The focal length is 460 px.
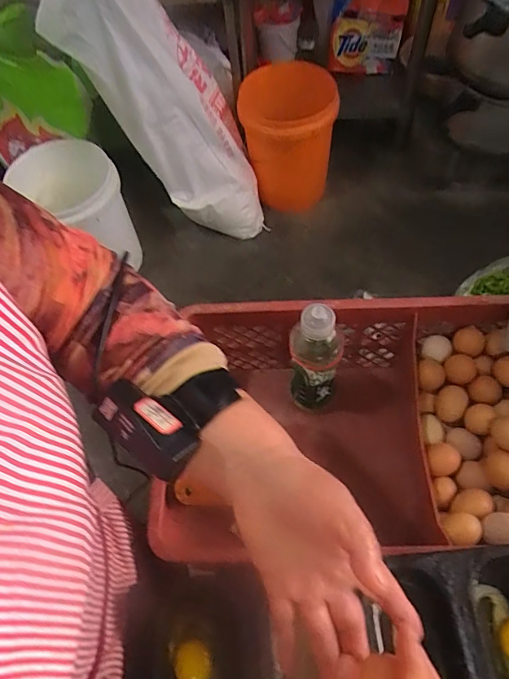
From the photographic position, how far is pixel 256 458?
0.29m

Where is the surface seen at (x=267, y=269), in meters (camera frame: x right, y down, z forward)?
(0.049, -0.241, 1.655)

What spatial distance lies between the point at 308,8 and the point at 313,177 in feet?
1.91

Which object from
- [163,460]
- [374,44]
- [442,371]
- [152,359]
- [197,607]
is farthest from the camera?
[374,44]

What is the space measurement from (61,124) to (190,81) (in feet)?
1.18

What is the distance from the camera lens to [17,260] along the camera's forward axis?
0.884 ft

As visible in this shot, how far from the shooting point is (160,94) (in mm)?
1242

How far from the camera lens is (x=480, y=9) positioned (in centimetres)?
131.6

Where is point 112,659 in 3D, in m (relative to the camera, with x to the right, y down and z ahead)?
(-0.123, 0.278, 0.379)

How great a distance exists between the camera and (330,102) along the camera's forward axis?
4.710ft

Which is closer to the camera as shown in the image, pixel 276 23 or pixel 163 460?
pixel 163 460

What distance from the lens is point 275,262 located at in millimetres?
1652

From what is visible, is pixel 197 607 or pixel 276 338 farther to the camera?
pixel 276 338

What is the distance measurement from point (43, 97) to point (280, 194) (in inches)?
28.14

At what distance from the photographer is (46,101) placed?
118.1 centimetres

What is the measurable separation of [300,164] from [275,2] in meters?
0.52

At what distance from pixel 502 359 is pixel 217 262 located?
1220 millimetres

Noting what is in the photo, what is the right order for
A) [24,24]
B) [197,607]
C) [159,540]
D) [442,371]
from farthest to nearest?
[24,24]
[442,371]
[159,540]
[197,607]

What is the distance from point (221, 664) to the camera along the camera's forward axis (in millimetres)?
401

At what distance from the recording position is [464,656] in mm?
358

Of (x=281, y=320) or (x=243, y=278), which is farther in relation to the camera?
(x=243, y=278)

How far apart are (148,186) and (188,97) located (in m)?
0.33

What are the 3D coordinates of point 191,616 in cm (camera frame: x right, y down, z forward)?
(-6.1, 27.0, 42.7)
